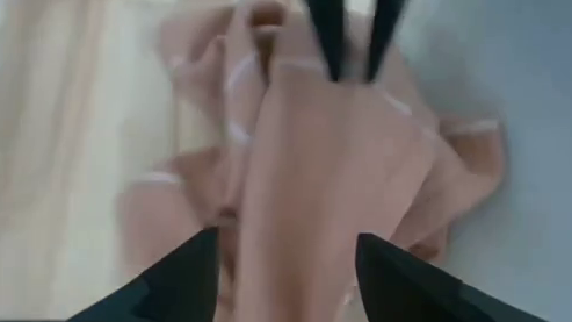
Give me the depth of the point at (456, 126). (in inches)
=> It's roughly 9.6 in from the lens.
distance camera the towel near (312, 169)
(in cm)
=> The camera is 21.4 cm from the towel near (312, 169).
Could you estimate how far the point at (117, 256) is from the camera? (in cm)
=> 22.9 cm or so.
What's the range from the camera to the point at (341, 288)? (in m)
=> 0.198 m or so.
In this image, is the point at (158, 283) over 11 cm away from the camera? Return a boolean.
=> False
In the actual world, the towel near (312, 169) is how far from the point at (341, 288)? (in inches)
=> Roughly 2.6 in in a straight line.
